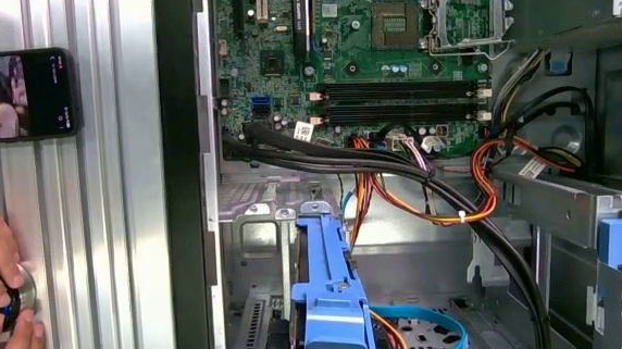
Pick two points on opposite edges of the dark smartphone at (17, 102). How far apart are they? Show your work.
True span: about 8.0 cm
Endpoints: (13, 51), (20, 141)
Apparent span = sqrt((20 - 13)^2 + (141 - 51)^2) = 90 px
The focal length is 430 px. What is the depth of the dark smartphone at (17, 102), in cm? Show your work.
Depth = focal length * true span / apparent span = 430 * 8.0 / 90 = 38.2 cm
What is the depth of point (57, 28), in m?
0.39
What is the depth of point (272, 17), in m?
0.38
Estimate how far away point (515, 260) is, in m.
0.30
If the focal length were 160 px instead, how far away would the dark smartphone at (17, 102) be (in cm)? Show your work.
Depth = focal length * true span / apparent span = 160 * 8.0 / 90 = 14.2 cm
